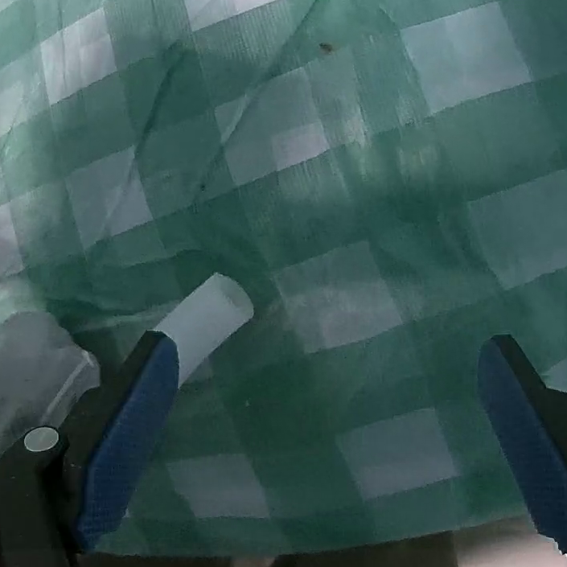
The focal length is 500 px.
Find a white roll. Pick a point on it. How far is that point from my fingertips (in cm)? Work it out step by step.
Where the fingertips would meet: at (330, 350), depth: about 12.9 cm
White roll: at (201, 323), depth: about 15.3 cm
Ahead = object depth - fingertip depth = 15.3 - 12.9 = 2.4 cm
Right of the fingertips: about -4.1 cm
Down from the fingertips: about -0.1 cm
Straight-line distance = sqrt(ahead^2 + right^2 + down^2) = sqrt(2.4^2 + (-4.1)^2 + (-0.1)^2) = 4.8 cm
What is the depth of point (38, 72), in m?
0.177
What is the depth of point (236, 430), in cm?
16.6
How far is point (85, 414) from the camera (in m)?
0.082
